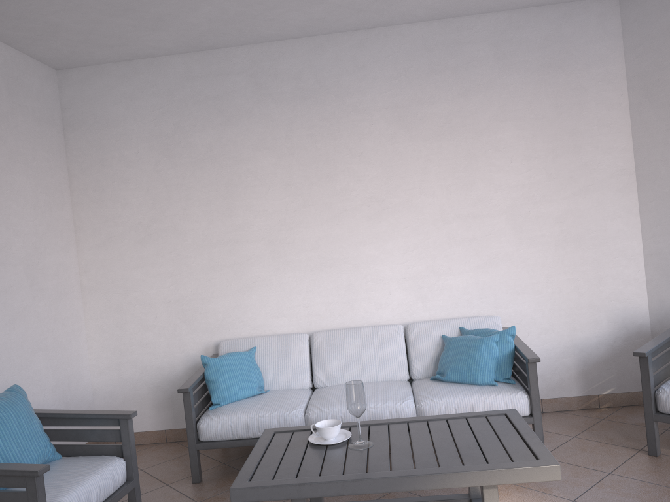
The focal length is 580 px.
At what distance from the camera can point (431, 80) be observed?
13.7ft

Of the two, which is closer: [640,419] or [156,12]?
[156,12]

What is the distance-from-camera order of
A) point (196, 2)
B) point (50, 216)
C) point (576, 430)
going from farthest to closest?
point (50, 216) > point (576, 430) > point (196, 2)

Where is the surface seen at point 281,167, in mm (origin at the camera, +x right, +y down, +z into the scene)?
(-394, -622, 4289)

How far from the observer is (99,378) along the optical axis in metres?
4.43

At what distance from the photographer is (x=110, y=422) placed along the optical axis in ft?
10.2

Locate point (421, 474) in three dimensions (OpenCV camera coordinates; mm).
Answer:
(326, 849, 2198)

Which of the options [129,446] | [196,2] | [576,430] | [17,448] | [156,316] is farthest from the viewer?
[156,316]

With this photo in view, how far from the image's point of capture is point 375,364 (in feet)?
13.0

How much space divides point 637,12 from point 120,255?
13.4 ft

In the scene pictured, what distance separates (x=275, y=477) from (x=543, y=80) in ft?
10.7

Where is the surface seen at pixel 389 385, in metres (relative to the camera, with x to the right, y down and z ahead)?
(0.36, 0.88, 3.79)

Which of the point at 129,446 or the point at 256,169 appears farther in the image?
the point at 256,169

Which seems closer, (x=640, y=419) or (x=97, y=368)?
(x=640, y=419)

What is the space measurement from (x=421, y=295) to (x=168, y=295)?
1893 millimetres

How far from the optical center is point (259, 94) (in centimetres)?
429

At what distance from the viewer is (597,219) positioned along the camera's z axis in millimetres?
4128

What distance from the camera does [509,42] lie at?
13.6 feet

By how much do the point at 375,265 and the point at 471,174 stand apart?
952 mm

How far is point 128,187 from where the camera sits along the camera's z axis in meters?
4.38

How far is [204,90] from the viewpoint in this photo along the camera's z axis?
4316 millimetres

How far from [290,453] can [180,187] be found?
2439mm

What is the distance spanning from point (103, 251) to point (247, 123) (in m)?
1.47
